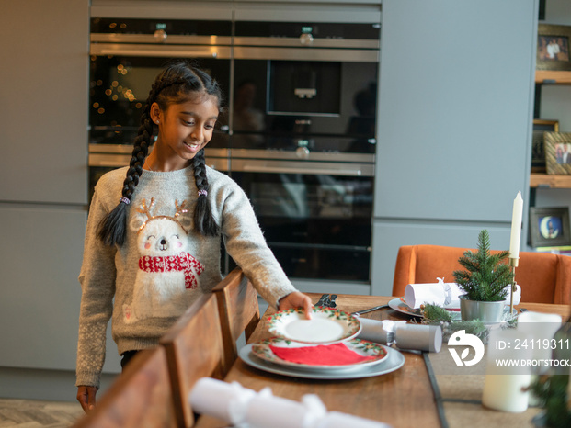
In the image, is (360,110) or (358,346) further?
(360,110)

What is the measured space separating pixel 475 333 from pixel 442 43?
165cm

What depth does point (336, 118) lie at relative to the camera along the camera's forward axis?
255 cm

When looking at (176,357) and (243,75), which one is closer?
(176,357)

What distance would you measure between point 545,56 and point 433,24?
23.6 inches

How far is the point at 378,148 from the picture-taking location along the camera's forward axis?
2.52 m

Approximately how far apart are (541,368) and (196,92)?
2.98ft

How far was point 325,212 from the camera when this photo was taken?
8.49ft

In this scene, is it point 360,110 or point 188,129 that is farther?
point 360,110

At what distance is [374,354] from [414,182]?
1602mm

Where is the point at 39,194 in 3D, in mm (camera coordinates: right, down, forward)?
(-1061, -85, 2650)

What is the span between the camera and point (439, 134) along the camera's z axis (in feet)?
8.17

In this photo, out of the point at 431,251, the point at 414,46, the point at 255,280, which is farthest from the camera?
the point at 414,46

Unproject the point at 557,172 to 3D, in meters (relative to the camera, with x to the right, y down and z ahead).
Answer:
(1.17, -0.18, 2.63)

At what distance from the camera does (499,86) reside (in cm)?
246

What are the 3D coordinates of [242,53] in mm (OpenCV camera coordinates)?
(-179, -666, 2545)

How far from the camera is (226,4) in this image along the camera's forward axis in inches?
99.9

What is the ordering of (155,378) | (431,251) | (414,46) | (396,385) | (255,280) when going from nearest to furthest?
(155,378)
(396,385)
(255,280)
(431,251)
(414,46)

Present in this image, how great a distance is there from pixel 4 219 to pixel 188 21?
3.83 feet

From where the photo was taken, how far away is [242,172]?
2587mm

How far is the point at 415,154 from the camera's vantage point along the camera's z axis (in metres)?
2.50

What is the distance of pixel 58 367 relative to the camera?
2685mm

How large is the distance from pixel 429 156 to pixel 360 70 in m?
0.45
